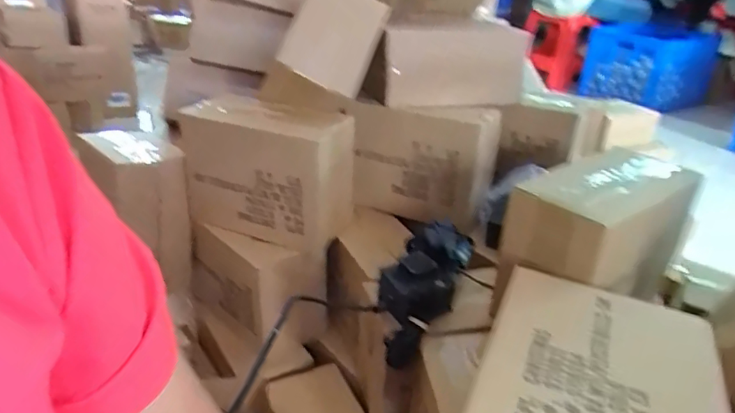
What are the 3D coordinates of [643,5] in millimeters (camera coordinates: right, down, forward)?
(1165, -848, 2254)

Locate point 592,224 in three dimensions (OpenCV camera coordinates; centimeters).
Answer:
(22.4, 1.8, 53.3)

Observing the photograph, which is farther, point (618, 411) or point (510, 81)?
point (510, 81)

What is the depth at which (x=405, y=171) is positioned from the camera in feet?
2.807

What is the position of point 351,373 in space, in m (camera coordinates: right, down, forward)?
(-0.025, 0.261, 0.836)

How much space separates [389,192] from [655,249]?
0.402 meters

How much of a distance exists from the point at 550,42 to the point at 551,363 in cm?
254.6

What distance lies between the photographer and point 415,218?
86.9 cm

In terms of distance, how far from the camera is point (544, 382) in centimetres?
42.2

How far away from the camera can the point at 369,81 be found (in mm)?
867

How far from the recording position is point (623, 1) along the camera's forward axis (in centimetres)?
245.8

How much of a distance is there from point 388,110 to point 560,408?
55.4 cm

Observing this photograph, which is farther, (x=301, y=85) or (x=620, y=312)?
(x=301, y=85)

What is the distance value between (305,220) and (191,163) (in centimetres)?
21.1

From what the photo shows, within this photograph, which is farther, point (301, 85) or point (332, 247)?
point (301, 85)

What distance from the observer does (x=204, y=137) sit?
0.790m

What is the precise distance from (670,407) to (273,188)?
536 mm

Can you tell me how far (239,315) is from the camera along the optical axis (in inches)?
33.79

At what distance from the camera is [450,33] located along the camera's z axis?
92.6cm

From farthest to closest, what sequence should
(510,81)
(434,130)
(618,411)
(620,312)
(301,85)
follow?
(510,81) > (301,85) > (434,130) > (620,312) > (618,411)

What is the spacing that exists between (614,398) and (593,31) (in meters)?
2.603

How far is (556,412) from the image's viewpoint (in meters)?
0.395

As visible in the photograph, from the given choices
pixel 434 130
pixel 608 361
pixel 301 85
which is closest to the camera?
pixel 608 361
